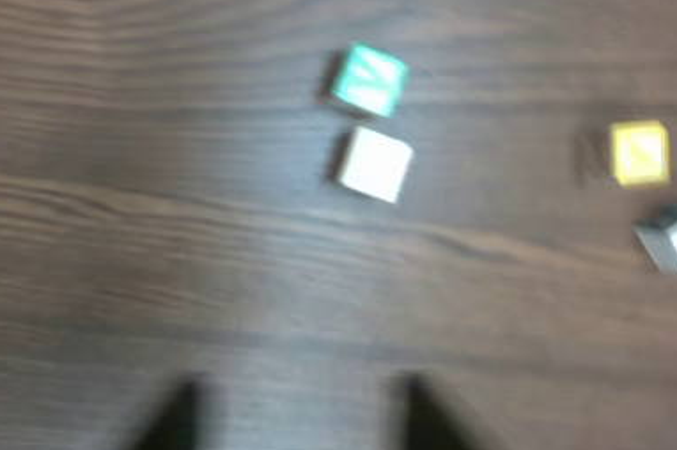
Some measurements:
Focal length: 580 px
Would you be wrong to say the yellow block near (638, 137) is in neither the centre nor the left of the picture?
no
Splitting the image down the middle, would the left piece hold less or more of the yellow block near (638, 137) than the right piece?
less
